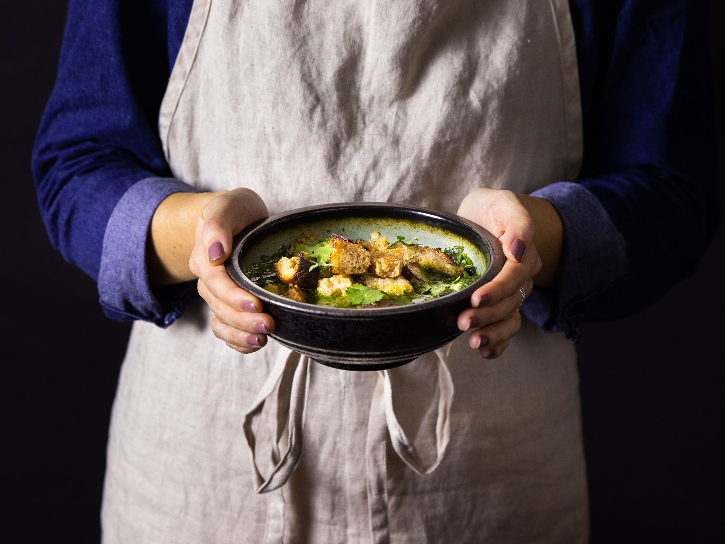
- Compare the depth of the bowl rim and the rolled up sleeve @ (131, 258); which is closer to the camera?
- The bowl rim.
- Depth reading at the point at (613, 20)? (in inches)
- 35.4 inches.
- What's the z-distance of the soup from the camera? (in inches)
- 29.3 inches.
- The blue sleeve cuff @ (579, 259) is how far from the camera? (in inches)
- 34.2 inches.
